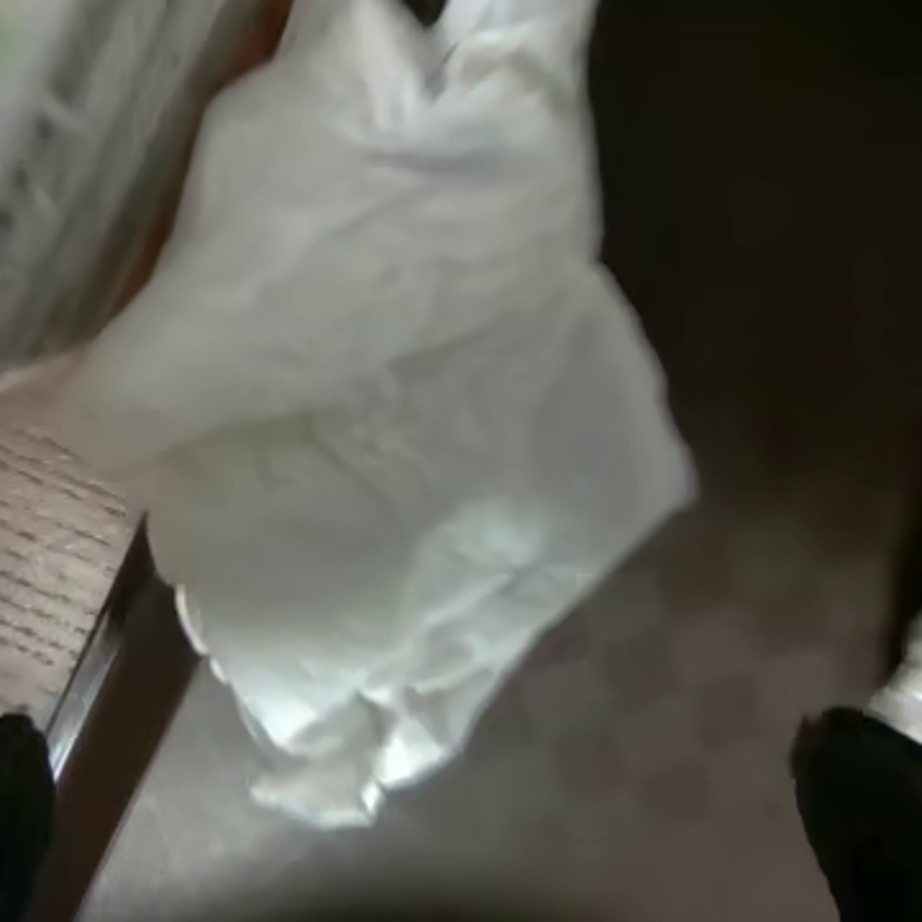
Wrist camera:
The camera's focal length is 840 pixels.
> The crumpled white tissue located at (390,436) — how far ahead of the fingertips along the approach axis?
1.8 cm
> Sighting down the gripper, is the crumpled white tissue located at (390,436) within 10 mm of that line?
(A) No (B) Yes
A
